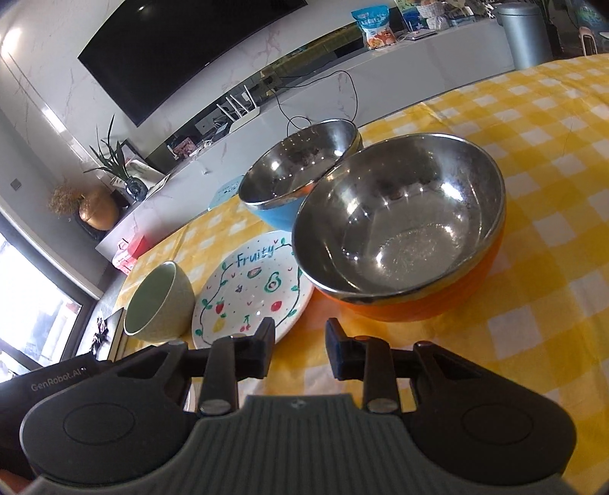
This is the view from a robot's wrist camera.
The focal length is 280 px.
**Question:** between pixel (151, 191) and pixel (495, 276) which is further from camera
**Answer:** Pixel (151, 191), I'd say.

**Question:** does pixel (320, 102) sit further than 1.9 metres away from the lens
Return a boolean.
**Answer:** false

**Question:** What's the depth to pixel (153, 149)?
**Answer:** It's roughly 1.59 metres from the lens.

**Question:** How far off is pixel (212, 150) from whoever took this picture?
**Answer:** Approximately 1.36 metres.

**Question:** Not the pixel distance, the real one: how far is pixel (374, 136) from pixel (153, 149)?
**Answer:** That's roughly 1.72 metres.

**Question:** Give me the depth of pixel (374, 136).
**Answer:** Around 0.33 metres.

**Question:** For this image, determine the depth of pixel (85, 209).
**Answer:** About 1.59 metres from the camera.

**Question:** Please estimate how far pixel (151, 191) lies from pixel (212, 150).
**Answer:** They're about 0.52 metres apart.

